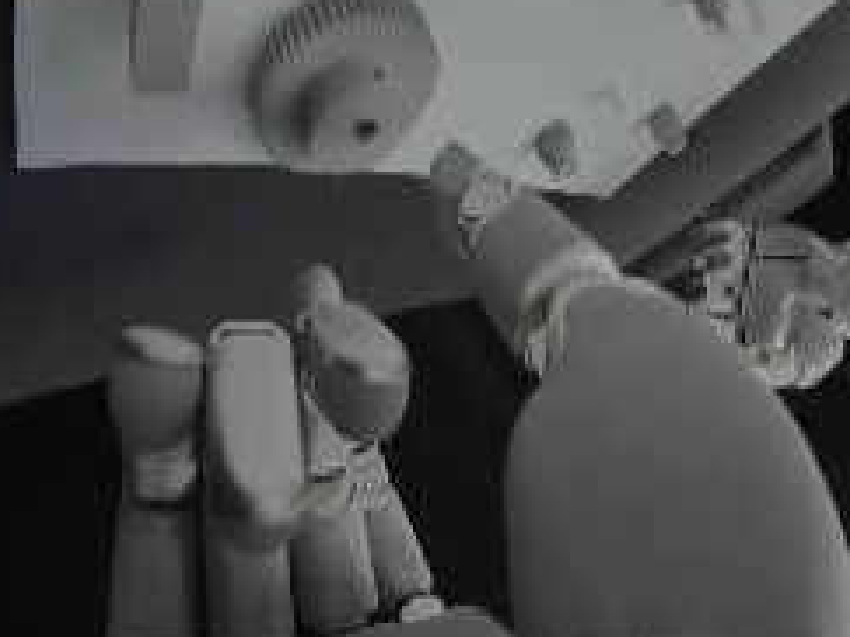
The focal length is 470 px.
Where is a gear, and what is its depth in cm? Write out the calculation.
Position in the image: (344, 68)
Edges: (269, 150), (415, 4)
Apparent size = sqrt((415 - 269)^2 + (150 - 4)^2) = 206 px
Real size ≈ 5.8 cm
Distance = focal length * real size / apparent size = 470 * 5.8 / 206 = 13.2 cm
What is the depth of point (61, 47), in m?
0.086
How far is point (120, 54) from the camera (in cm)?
9.9
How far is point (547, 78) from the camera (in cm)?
20.1
